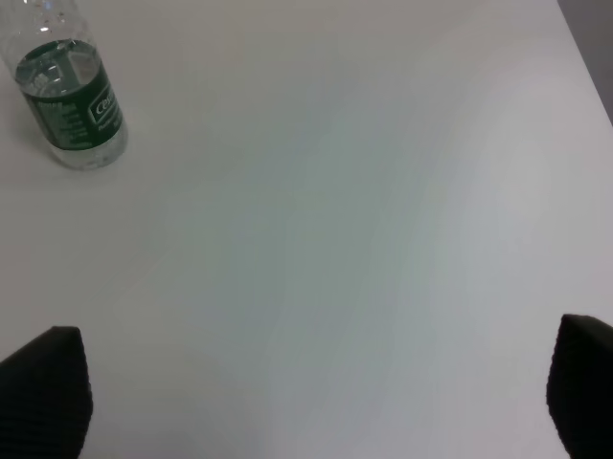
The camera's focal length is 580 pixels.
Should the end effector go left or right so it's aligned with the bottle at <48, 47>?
I'd say left.
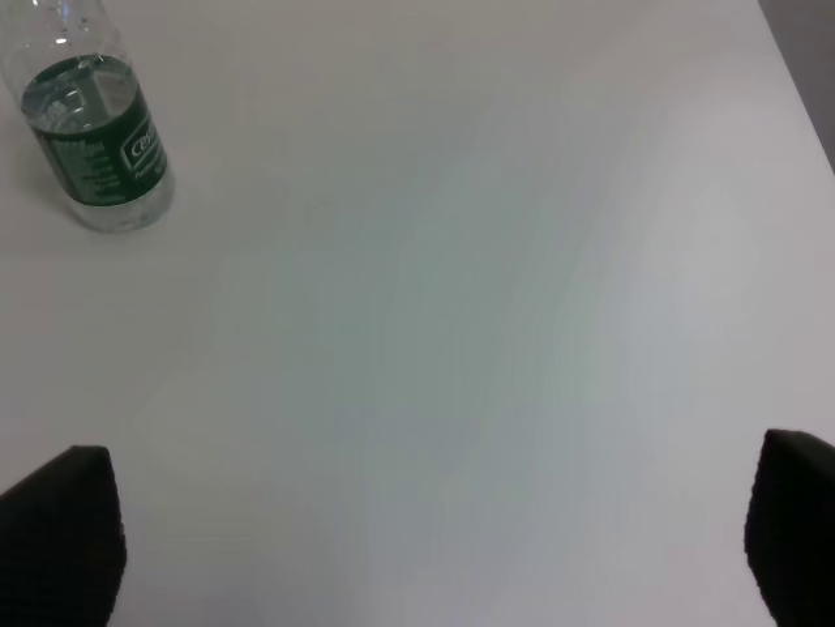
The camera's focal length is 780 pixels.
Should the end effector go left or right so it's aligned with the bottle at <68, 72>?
I'd say left.
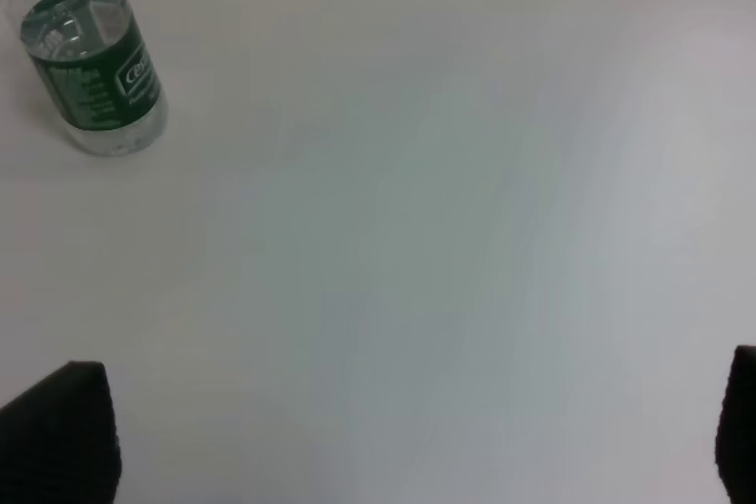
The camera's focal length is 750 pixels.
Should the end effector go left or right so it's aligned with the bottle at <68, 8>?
I'd say left.
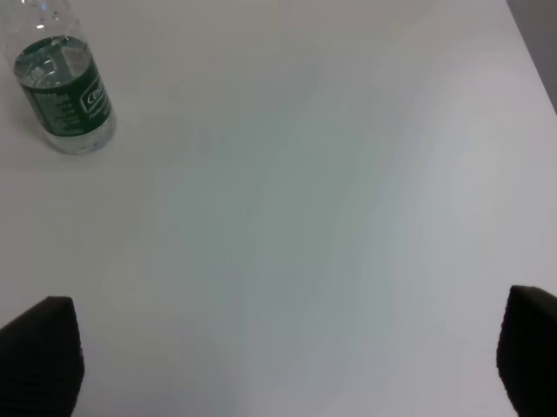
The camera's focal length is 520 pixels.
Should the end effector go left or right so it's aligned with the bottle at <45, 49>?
I'd say left.
